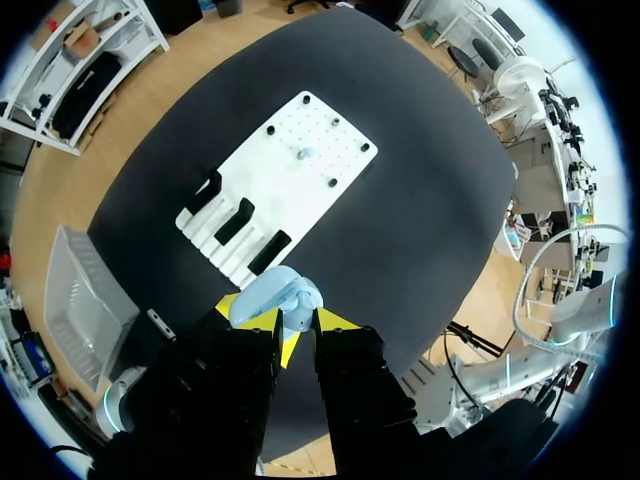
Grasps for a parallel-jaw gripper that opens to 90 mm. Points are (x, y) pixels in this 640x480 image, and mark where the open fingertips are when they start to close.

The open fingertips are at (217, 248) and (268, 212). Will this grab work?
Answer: Yes

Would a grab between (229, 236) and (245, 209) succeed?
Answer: No

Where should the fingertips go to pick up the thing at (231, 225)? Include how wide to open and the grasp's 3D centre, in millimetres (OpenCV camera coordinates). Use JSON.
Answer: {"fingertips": [[226, 212], [248, 233]], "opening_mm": 43, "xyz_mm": [-93, -14, 276]}

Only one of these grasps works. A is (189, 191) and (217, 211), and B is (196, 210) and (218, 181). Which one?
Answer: A

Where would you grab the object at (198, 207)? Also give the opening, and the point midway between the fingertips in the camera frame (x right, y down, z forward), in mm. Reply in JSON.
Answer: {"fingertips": [[198, 185], [218, 204]], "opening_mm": 43, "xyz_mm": [-137, -54, 271]}

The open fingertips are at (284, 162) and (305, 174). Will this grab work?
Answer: No

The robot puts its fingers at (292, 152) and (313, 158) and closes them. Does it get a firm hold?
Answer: Yes

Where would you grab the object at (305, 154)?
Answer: [[293, 148], [314, 158]]

